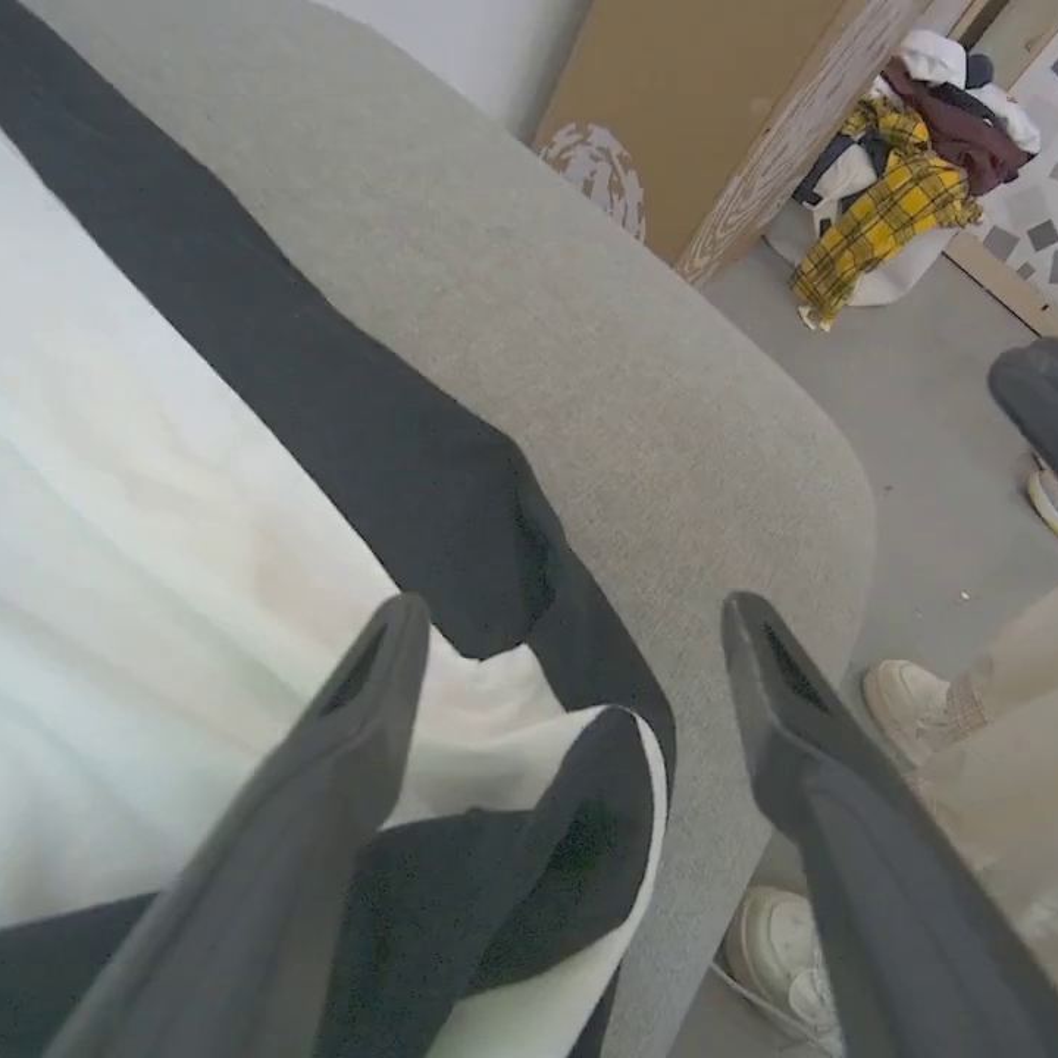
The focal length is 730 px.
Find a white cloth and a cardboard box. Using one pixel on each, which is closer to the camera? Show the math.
White cloth: at (989, 93), depth ≈ 111.4 cm
Cardboard box: at (707, 90), depth ≈ 83.6 cm
Comparison: 83.6 < 111.4
Answer: cardboard box
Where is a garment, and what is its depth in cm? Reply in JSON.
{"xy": [917, 200], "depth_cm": 108.9}
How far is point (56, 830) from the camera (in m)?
0.139
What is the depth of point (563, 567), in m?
0.236
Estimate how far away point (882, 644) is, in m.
0.884
